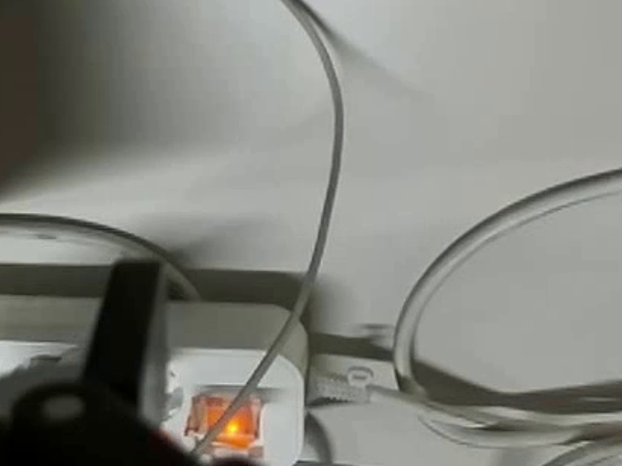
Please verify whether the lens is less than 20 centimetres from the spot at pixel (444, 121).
No.
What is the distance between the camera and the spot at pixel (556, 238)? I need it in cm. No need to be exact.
Approx. 51 centimetres.
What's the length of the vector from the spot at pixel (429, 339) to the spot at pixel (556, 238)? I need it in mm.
Approx. 82 millimetres.
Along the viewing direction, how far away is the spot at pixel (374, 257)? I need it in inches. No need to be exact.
Approx. 21 inches.
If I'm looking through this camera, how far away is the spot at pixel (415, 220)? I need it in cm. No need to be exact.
Approx. 51 centimetres.
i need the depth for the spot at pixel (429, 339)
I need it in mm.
Approx. 547 millimetres.
